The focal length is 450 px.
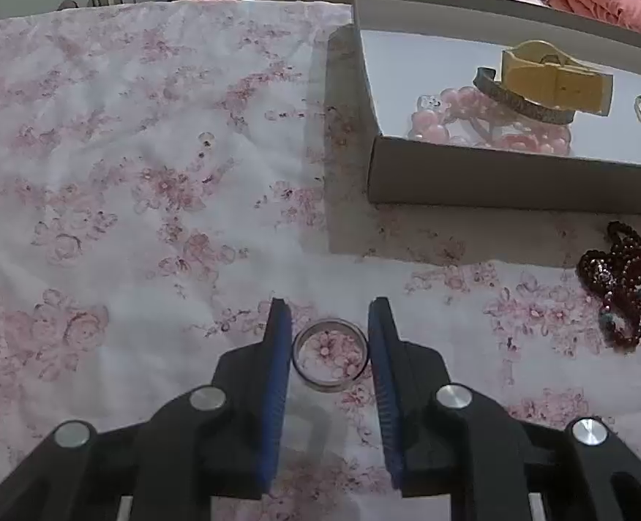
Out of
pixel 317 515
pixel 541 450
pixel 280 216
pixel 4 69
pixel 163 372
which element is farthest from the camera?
pixel 4 69

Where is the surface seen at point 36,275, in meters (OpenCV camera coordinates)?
(-0.118, 0.010, 0.161)

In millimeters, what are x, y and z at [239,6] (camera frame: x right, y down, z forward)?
(-71, -213, 334)

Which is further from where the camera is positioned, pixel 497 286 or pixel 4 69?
pixel 4 69

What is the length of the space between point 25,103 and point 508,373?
31.1 centimetres

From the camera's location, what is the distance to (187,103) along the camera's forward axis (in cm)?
23.8

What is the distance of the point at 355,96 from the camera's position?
0.248 meters

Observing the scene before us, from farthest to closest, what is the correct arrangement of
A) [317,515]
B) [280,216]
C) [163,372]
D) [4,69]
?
[4,69] → [280,216] → [163,372] → [317,515]

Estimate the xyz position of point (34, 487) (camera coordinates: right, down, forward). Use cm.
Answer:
(-4.4, 3.7, 5.3)

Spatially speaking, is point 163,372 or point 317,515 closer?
point 317,515

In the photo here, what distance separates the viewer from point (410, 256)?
0.178 metres

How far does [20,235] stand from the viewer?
17.2cm

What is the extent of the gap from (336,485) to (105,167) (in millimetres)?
176

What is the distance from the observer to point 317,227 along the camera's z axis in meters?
0.186

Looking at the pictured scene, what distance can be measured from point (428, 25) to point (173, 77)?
19.8 centimetres

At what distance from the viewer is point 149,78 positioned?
25.5 cm

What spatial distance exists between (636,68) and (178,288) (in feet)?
1.375

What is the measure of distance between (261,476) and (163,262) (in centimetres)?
12.0

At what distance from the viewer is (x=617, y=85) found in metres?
0.290

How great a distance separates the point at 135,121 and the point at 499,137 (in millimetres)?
200

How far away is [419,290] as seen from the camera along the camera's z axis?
0.168m

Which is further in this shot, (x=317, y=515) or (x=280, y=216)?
(x=280, y=216)

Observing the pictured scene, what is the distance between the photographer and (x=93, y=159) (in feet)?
0.675
